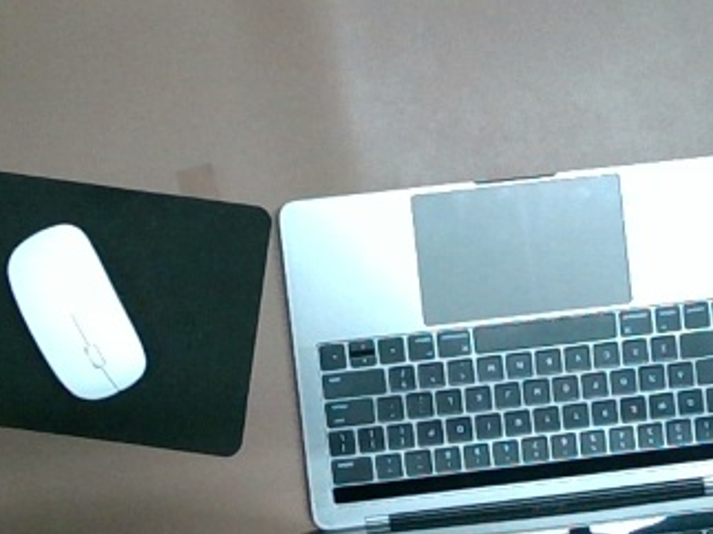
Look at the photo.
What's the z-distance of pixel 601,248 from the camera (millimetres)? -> Looks like 551 millimetres.
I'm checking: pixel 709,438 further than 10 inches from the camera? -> Yep.
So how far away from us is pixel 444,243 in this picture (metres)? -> Maybe 0.547 metres.
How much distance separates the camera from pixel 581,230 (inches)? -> About 21.7 inches.
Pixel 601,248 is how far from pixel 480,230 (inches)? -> Estimated: 3.1 inches.
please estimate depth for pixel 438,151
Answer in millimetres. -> Somewhere near 551 millimetres.
